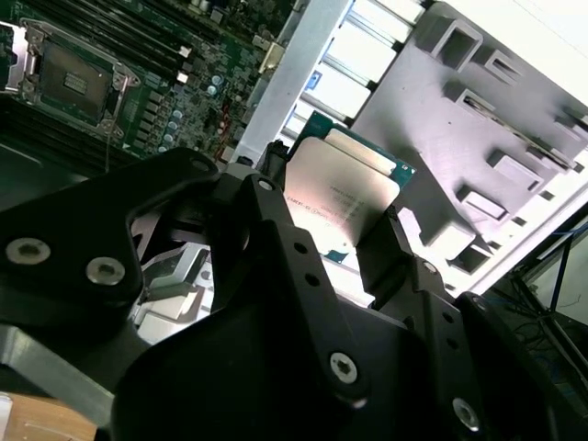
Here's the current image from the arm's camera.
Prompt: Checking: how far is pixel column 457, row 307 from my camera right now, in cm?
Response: ~11.3 centimetres

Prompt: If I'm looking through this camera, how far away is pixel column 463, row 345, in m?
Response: ~0.087 metres

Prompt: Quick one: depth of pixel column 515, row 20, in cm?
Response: ~30.5 centimetres

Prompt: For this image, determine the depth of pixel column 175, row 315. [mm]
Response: ~273 millimetres

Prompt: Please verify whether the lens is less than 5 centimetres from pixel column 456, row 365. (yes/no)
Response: No

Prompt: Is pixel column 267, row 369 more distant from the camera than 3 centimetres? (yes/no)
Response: Yes

